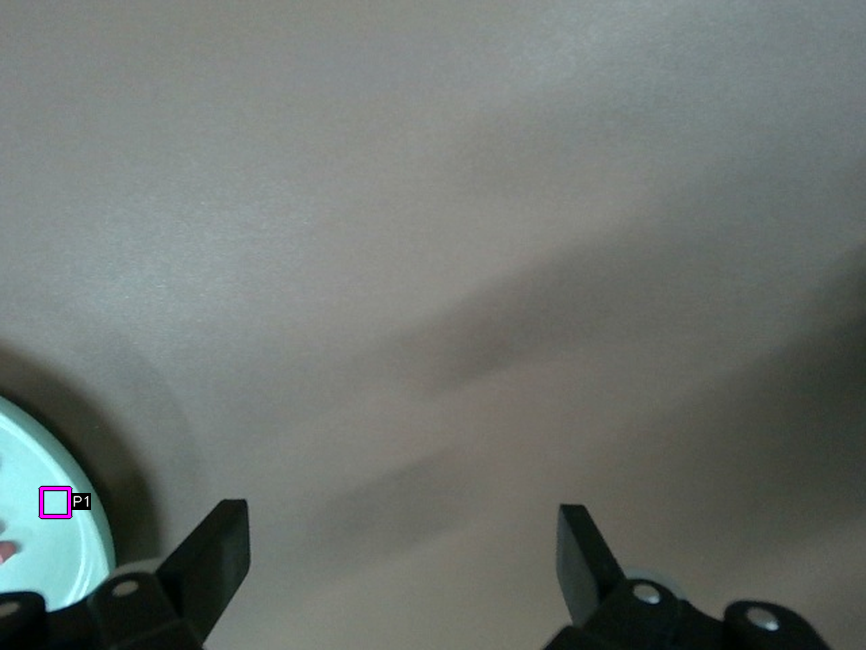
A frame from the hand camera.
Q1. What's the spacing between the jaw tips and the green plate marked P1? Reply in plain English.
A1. Right now, the green plate marked P1 is 7.7 inches from the gripper tips.

